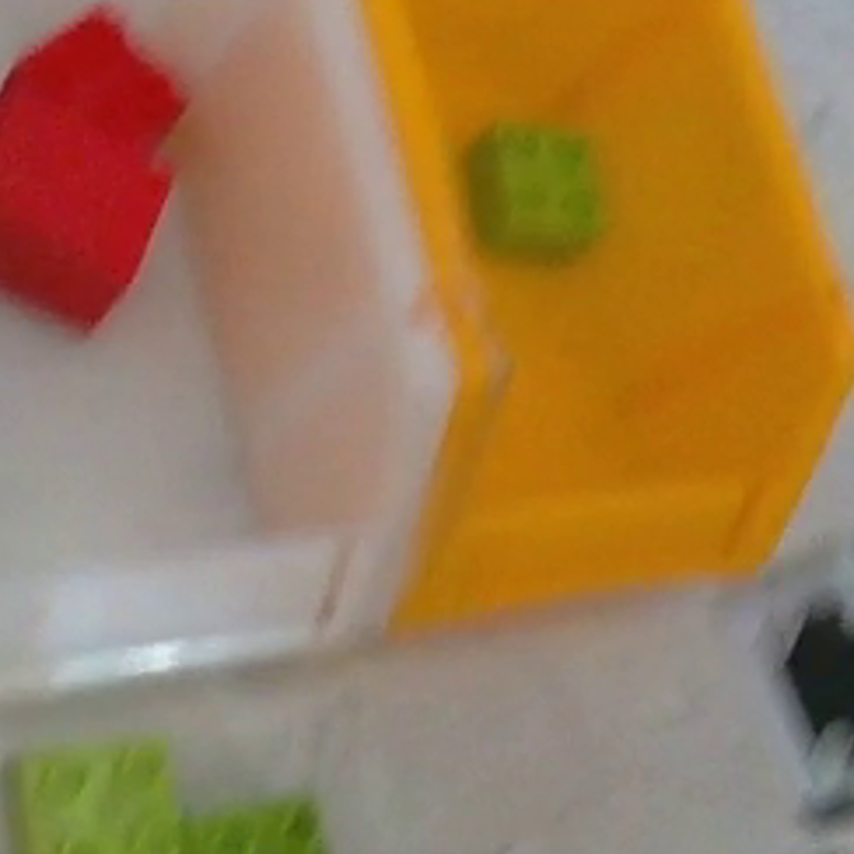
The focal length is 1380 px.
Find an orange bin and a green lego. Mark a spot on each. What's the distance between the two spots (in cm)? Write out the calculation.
Orange bin: pixel (729, 355), depth ≈ 35.5 cm
Green lego: pixel (533, 187), depth ≈ 37.3 cm
Offset in the image plane ≈ 6.8 cm
Depth offset = 37.3 − 35.5 = 1.8 cm
Distance = √(offset in the image plane² + depth offset²) = √(6.8² + 1.8²) = 7.0 cm
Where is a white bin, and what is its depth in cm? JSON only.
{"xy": [239, 285], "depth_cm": 32.5}
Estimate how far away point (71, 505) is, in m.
0.313
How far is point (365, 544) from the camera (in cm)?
28.9
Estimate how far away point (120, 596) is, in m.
0.269
